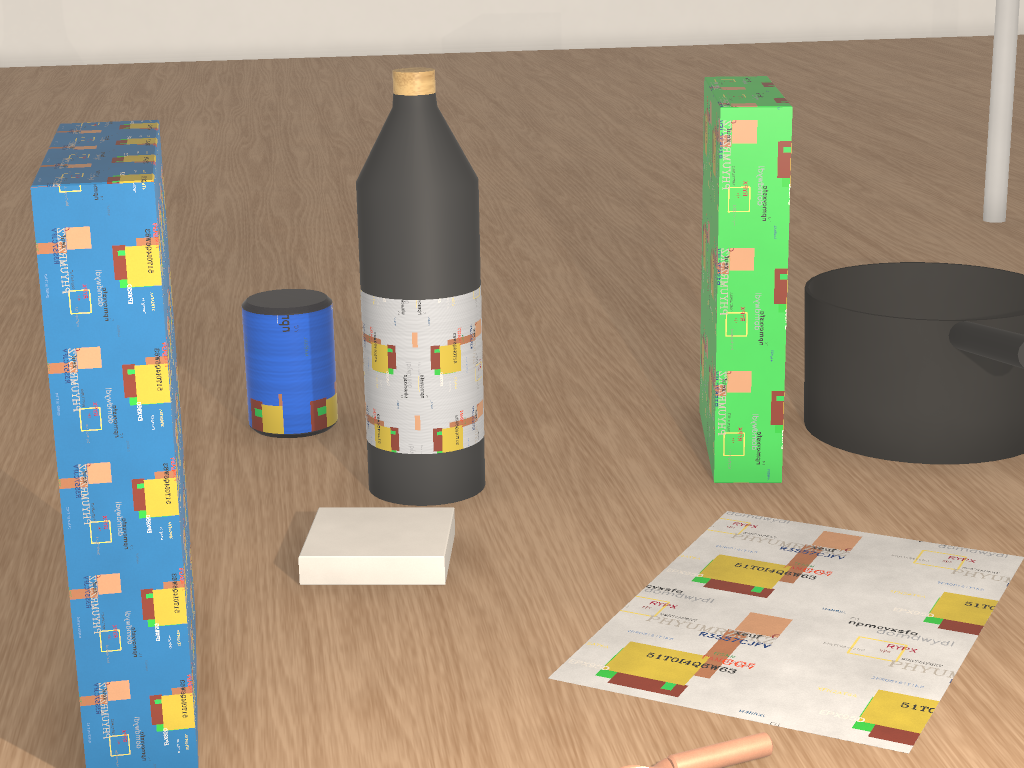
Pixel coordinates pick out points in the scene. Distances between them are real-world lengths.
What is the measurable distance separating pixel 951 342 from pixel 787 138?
0.210 meters

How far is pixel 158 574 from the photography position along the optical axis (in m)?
0.883

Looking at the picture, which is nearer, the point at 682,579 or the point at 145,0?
the point at 682,579

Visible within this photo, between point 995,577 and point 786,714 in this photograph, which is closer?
point 786,714

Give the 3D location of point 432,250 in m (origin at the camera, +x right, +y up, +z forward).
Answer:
(-0.056, 0.094, 1.238)

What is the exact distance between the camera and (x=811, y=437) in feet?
4.682

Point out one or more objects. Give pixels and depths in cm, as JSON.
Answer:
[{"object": "pot", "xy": [916, 363], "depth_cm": 133.8}]

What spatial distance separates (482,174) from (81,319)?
1.824 m

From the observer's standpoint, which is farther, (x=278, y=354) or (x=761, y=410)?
(x=278, y=354)

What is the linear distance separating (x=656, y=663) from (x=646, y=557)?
0.163 metres

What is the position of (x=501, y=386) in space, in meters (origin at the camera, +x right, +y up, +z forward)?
(-0.009, -0.002, 1.579)

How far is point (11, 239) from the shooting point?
223.5 cm

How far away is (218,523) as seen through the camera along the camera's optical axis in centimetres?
126.4

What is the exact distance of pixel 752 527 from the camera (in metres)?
1.238

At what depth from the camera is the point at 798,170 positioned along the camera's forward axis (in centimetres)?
262.3

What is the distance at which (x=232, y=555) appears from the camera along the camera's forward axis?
3.954ft

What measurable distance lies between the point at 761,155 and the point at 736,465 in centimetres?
23.4

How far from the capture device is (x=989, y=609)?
43.23 inches
